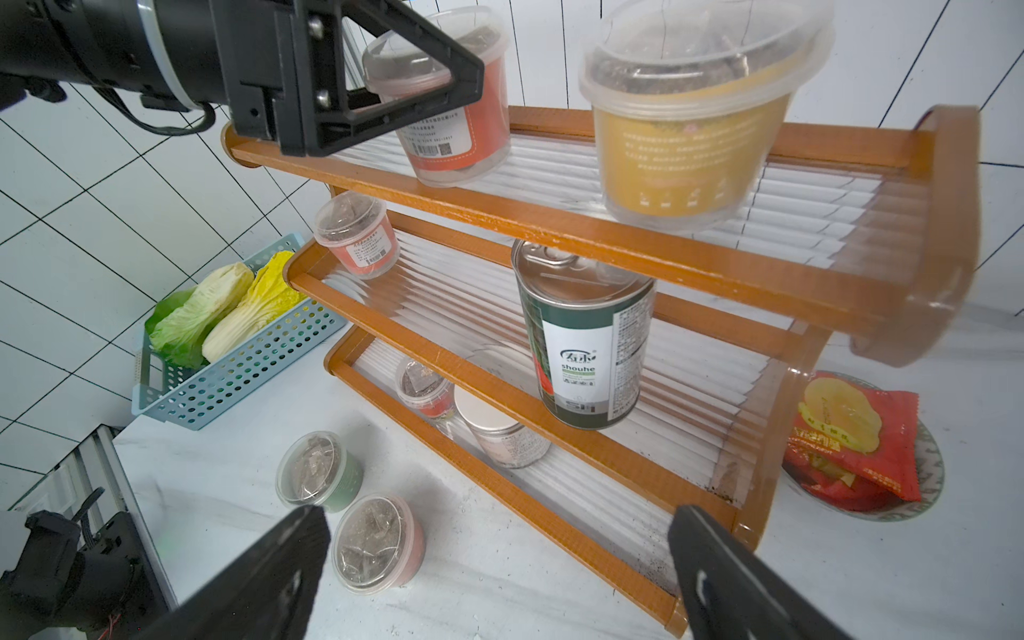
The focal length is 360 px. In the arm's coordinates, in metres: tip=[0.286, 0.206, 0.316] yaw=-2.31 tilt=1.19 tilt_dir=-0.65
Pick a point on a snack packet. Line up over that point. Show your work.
Snack packet: pixel (855, 425)
Where the gripper would land: (569, 617)
Error right in the picture ≈ 0.255 m
Error up in the picture ≈ 0.115 m
Picture right, in the arm's axes = (cos(yaw), sin(yaw)) = (cos(-2.31), sin(-2.31)) = (-0.674, -0.739)
Picture up, in the arm's axes = (-sin(yaw), cos(yaw)) = (0.739, -0.674)
Move = error right × picture right + error up × picture up = 0.255 × (-0.674, -0.739) + 0.115 × (0.739, -0.674) = (-0.087, -0.266) m
New position = tip + move = (0.286, 0.206) + (-0.087, -0.266) = (0.199, -0.060) m
Length of the move = √((-0.087)² + (-0.266)²) = 0.280 m
Lined up already (within 0.02 m)? 0.280 ≥ 0.02, so no
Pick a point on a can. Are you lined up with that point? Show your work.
Can: pixel (588, 303)
Where the gripper would land: (569, 617)
Error right in the picture ≈ 0.036 m
Error up in the picture ≈ 0.092 m
Picture right, in the arm's axes = (cos(yaw), sin(yaw)) = (cos(-2.31), sin(-2.31)) = (-0.674, -0.739)
Picture up, in the arm's axes = (-sin(yaw), cos(yaw)) = (0.739, -0.674)
Move = error right × picture right + error up × picture up = 0.036 × (-0.674, -0.739) + 0.092 × (0.739, -0.674) = (0.044, -0.089) m
New position = tip + move = (0.286, 0.206) + (0.044, -0.089) = (0.330, 0.117) m
Length of the move = √(0.044² + (-0.089)²) = 0.099 m
Lined up (within 0.02 m)? 0.099 ≥ 0.02, so no
